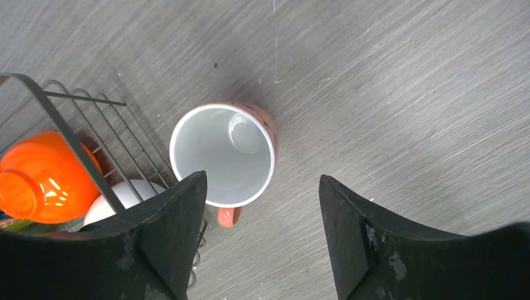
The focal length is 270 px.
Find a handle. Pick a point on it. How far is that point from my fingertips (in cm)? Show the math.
Where the fingertips would meet: pixel (260, 181), depth ≈ 14.9 cm
Handle: pixel (229, 215), depth ≈ 23.9 cm
Forward = object depth − fingertip depth = 23.9 − 14.9 = 9.0 cm
Right of the fingertips ≈ -3.0 cm
Down from the fingertips ≈ 4.0 cm
Distance = √(forward² + right² + down²) = √(9.0² + (-3.0)² + 4.0²) = 10.3 cm
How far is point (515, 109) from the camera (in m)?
0.252
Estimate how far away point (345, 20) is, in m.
0.257
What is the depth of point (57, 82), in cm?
32.2
